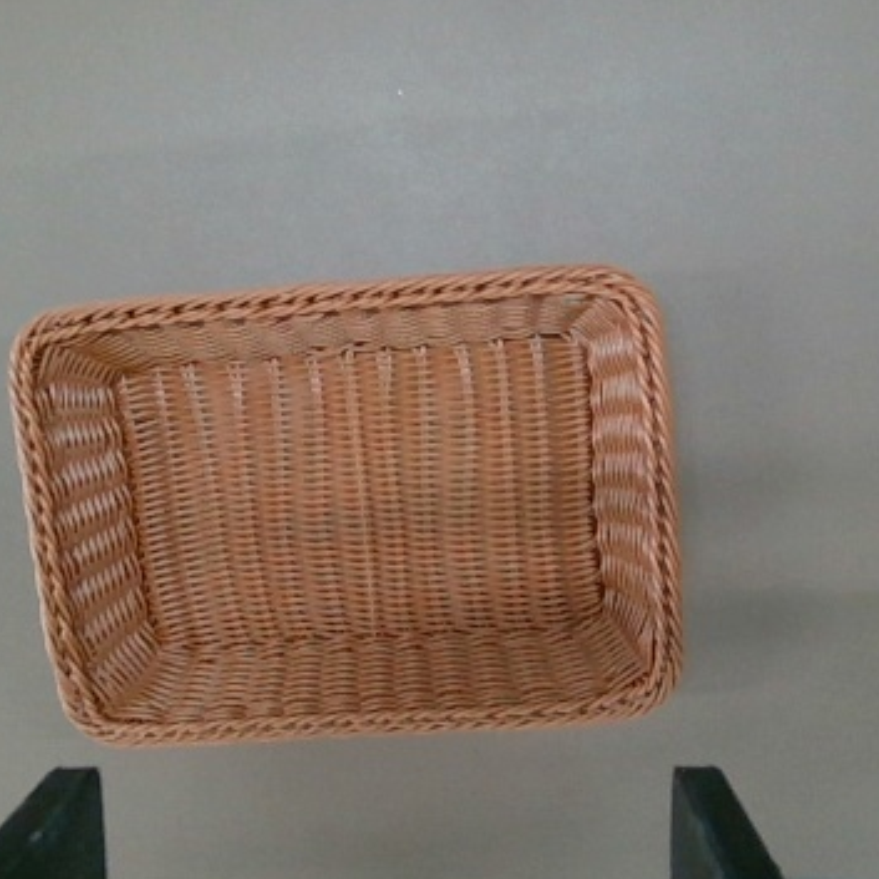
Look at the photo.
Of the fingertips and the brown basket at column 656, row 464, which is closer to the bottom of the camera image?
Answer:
The fingertips
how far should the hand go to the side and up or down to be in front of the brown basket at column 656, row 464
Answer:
11.5 cm right / 1.2 cm up
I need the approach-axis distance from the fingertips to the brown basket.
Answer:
About 33.3 cm
